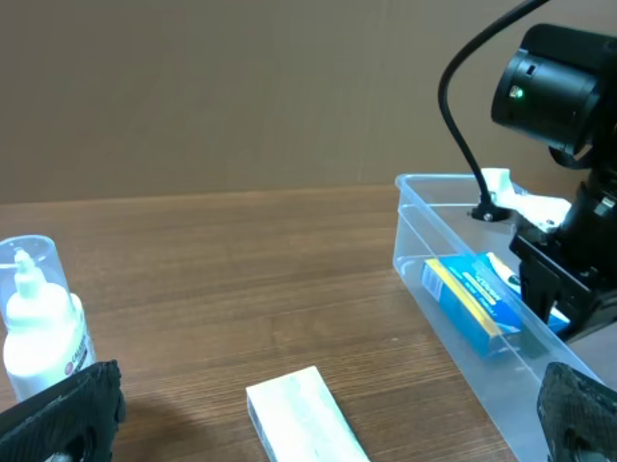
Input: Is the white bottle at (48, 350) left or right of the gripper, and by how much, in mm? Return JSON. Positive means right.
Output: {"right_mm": -137}
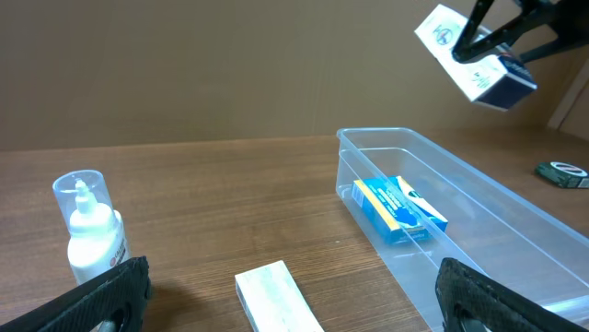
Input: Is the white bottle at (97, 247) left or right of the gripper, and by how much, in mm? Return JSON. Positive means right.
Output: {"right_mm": -138}
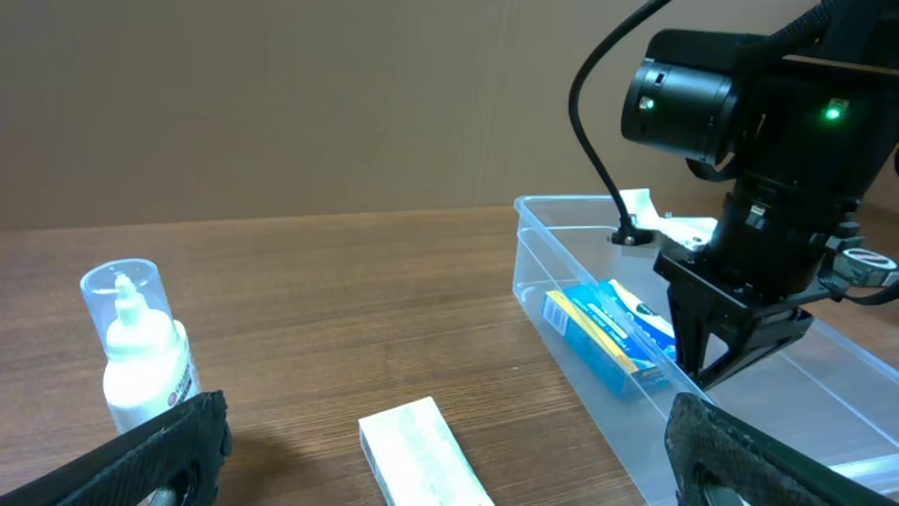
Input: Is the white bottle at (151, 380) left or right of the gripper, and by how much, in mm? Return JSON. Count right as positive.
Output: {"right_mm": -138}
